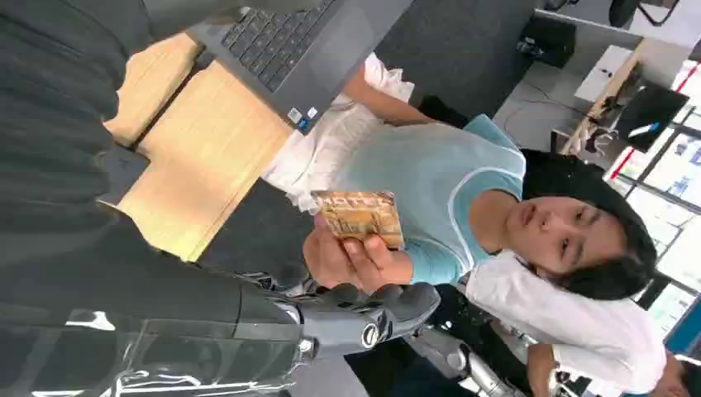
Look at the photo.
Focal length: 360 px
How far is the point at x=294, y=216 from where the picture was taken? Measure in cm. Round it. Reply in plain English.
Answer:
The point at x=294, y=216 sits about 180 centimeters away.
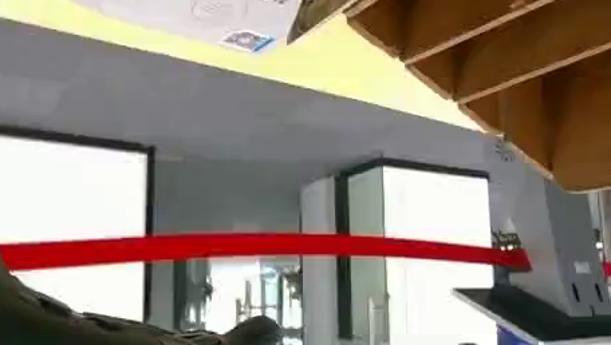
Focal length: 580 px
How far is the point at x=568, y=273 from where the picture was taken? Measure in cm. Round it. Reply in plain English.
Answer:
The point at x=568, y=273 sits about 122 centimeters away.
